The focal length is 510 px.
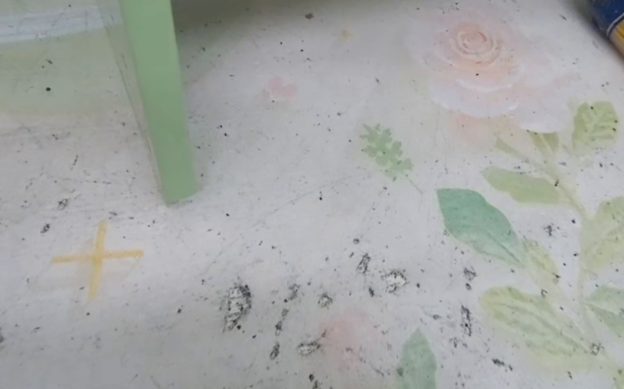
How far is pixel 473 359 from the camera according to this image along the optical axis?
8.89 inches

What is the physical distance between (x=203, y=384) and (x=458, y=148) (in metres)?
0.166

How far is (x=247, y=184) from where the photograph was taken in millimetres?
257

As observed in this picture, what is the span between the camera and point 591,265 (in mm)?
252

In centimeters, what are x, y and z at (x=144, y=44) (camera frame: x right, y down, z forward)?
(-4.7, -4.2, 15.7)

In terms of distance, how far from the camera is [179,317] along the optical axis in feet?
0.739

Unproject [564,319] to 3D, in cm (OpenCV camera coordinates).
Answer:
(12.2, 5.6, 23.7)

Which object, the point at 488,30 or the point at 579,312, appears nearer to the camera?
the point at 579,312

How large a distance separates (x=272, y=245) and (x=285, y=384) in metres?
0.056

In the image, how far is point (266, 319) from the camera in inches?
8.95

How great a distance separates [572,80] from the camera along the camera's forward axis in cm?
31.7

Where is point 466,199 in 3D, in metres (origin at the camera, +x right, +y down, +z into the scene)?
(0.083, 0.002, 0.265)

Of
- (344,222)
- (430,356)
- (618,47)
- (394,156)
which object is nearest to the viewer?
(430,356)

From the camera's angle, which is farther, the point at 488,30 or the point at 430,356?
the point at 488,30

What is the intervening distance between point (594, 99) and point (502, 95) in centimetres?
6.7

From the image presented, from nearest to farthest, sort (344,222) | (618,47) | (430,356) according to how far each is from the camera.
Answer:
(430,356), (344,222), (618,47)

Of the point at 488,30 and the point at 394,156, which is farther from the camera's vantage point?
the point at 488,30

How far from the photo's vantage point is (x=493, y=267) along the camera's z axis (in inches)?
9.76

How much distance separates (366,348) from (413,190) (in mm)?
80

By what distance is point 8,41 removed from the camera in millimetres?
285

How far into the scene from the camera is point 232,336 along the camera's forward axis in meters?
0.223

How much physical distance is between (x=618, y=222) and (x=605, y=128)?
6.5 centimetres

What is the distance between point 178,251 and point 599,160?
0.236m
